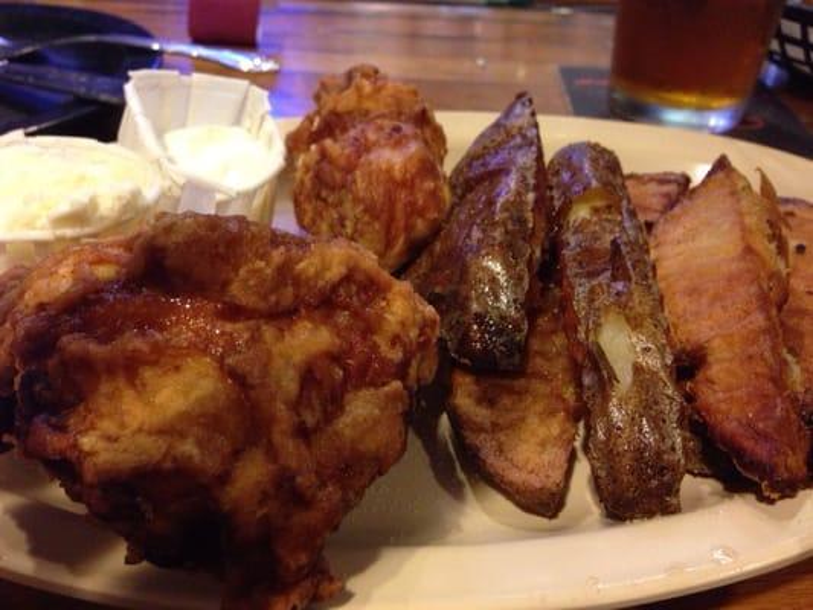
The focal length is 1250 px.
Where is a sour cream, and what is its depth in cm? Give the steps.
Location: (220, 154)
Endpoints: (163, 141), (275, 170)
Apparent size = sqrt((275 - 163)^2 + (170 - 141)^2) = 116 px
Real size: about 3.9 cm
Depth = focal length * real size / apparent size = 1250 * 3.9 / 116 = 42.0 cm
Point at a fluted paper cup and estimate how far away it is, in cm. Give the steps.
Location: (196, 110)
Endpoints: (130, 73), (273, 197)
Apparent size = sqrt((273 - 130)^2 + (197 - 73)^2) = 189 px
Real size: about 6.6 cm
Depth = focal length * real size / apparent size = 1250 * 6.6 / 189 = 43.7 cm
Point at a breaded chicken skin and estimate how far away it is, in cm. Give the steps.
Location: (372, 189)
Endpoints: (296, 171), (447, 209)
Apparent size = sqrt((447 - 296)^2 + (209 - 171)^2) = 156 px
Real size: about 4.7 cm
Depth = focal length * real size / apparent size = 1250 * 4.7 / 156 = 37.7 cm
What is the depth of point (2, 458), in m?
0.322
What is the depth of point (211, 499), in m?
0.278
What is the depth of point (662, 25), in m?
0.510
